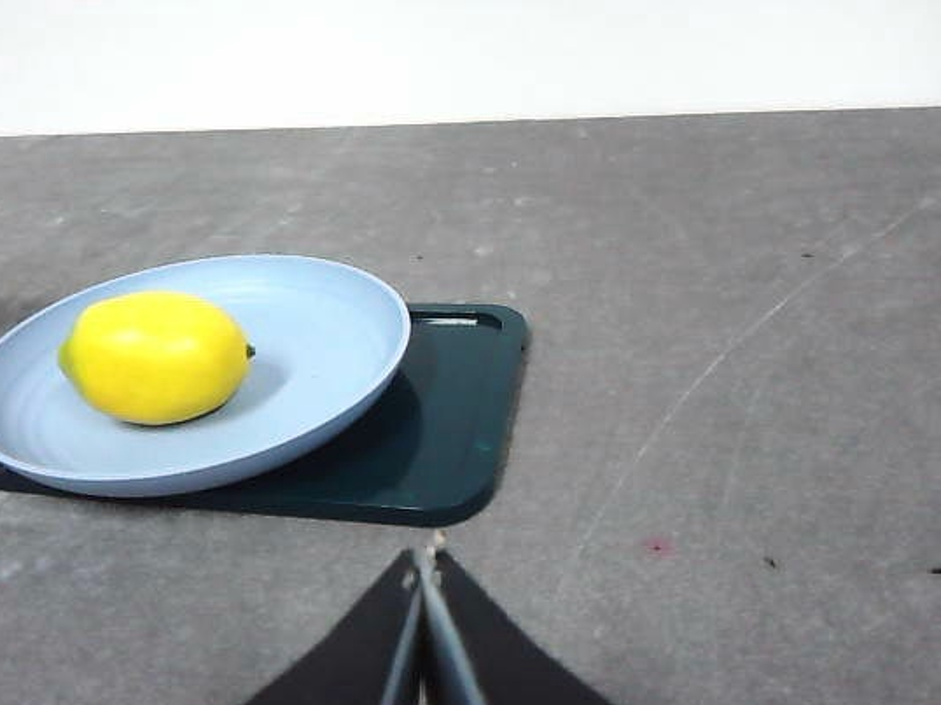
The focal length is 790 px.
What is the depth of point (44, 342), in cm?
38.4
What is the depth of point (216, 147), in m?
0.716
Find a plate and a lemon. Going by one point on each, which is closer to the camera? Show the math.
Plate: pixel (326, 324), depth ≈ 40.0 cm
Lemon: pixel (154, 357), depth ≈ 31.6 cm
Depths: 31.6 < 40.0
Answer: lemon
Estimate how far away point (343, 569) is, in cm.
28.5
